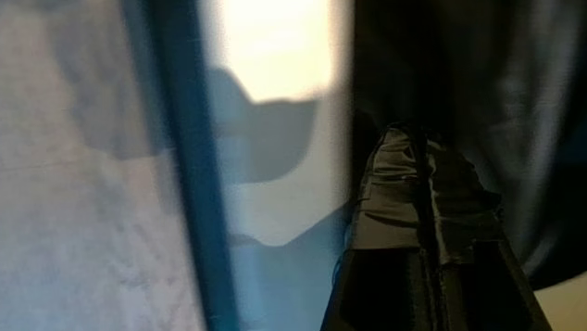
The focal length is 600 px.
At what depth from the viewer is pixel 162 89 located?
540 millimetres

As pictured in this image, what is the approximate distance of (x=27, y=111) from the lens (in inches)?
20.64

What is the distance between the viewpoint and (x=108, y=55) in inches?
20.21

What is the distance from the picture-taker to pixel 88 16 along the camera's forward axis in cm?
49.6

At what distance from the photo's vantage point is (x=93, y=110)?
535mm

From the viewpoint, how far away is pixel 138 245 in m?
0.614

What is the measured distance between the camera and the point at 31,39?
495 millimetres

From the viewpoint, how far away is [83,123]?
0.539 m
